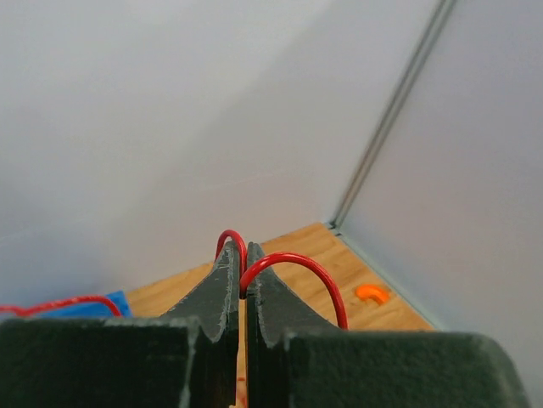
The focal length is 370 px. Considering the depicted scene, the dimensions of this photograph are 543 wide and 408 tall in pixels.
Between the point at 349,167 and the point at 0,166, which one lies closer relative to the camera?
the point at 0,166

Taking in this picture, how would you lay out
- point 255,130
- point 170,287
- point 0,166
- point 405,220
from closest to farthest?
point 0,166 → point 255,130 → point 170,287 → point 405,220

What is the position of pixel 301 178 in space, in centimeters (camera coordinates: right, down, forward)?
(7.2, -6.2, 92.2)

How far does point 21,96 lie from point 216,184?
1.244ft

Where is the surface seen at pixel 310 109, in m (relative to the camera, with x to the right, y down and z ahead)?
(0.080, -0.197, 0.774)

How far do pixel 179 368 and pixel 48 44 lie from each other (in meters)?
0.49

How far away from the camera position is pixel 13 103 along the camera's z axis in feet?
1.36

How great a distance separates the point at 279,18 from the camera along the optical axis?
0.58 metres

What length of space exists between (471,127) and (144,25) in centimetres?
71.3

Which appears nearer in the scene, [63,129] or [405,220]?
[63,129]

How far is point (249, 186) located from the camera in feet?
2.65

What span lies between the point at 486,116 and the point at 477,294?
0.42 meters

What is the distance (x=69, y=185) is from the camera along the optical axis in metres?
0.53

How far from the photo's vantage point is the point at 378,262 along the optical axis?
3.654 feet

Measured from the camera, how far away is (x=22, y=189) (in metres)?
0.48

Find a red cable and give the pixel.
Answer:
[293, 257]

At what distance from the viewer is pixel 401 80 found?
921 mm

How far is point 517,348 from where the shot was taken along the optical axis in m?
0.87
